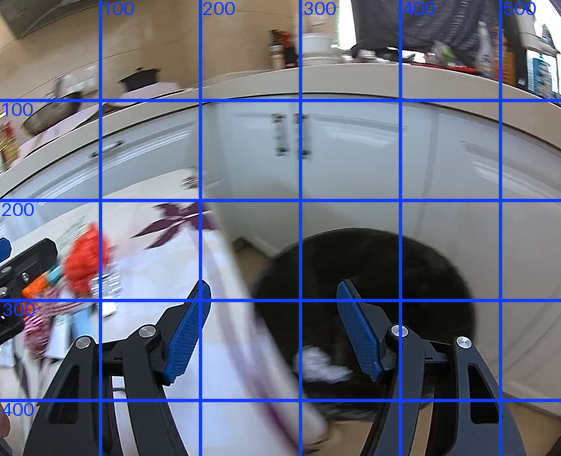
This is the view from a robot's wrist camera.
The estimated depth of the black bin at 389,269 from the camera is 33.5cm.
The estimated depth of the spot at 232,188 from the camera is 95.4cm.
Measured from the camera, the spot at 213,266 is 20.5cm away.
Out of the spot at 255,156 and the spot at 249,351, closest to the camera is the spot at 249,351.
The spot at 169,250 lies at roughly 23.0cm from the camera.
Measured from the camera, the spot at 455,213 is 35.2cm away.
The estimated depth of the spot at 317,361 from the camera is 29.0cm.
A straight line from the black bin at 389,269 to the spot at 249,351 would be 27.4cm long.
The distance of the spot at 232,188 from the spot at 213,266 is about 78.7cm.
